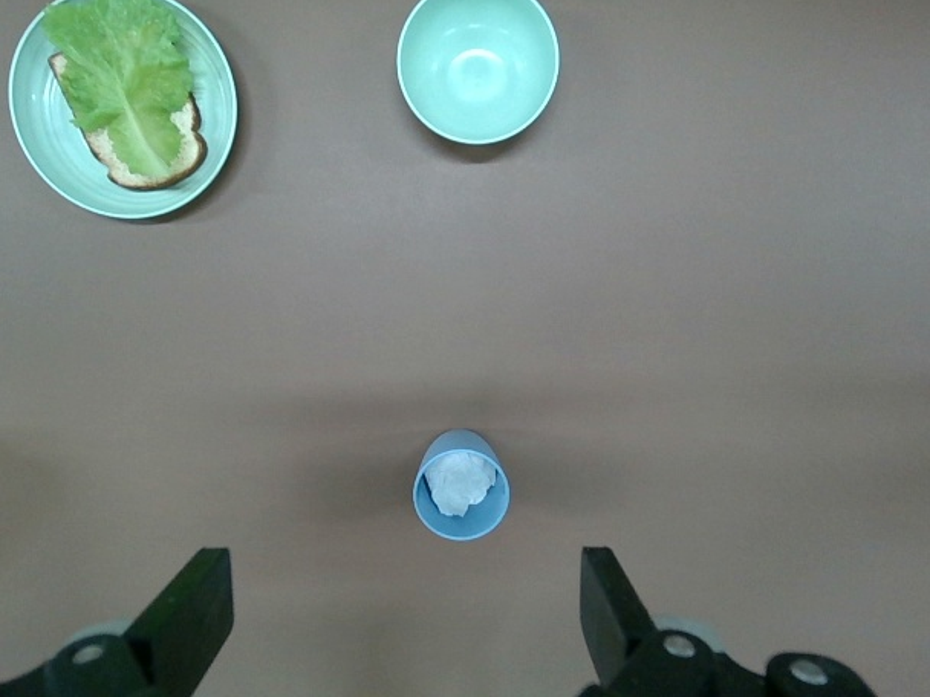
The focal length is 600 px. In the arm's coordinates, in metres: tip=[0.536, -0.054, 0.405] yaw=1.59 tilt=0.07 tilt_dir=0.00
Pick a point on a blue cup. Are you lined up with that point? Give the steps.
Blue cup: pixel (487, 514)
Spot straight below the gripper: (435, 335)
Gap right in the image ~ 0.043 m
Gap up in the image ~ -0.150 m
Image right, in the arm's axes = (cos(yaw), sin(yaw)) = (cos(1.59), sin(1.59)) = (-0.019, 1.000)
Image up, in the arm's axes = (-sin(yaw), cos(yaw)) = (-1.000, -0.019)
Move = gap right * image right + gap up * image up = 0.043 * (-0.019, 1.000) + (-0.150) * (-1.000, -0.019) = (0.149, 0.046) m
Goal = tip + move = (0.536, -0.054) + (0.149, 0.046) = (0.685, -0.008) m
Length of the move = sqrt(0.149**2 + 0.046**2) = 0.156 m
Lined up (within 0.02 m)? 0.156 >= 0.02, so no
